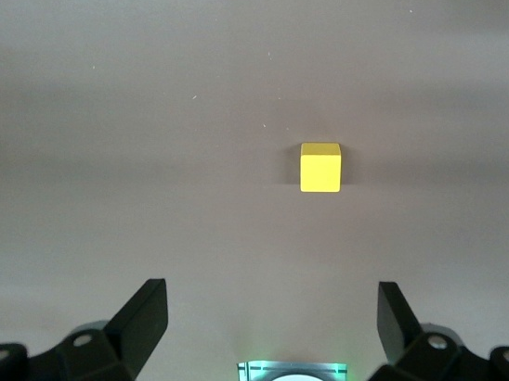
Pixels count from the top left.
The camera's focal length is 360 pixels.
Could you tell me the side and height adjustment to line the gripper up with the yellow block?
Right 39 mm, then up 30 mm

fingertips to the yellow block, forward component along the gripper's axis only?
275 mm

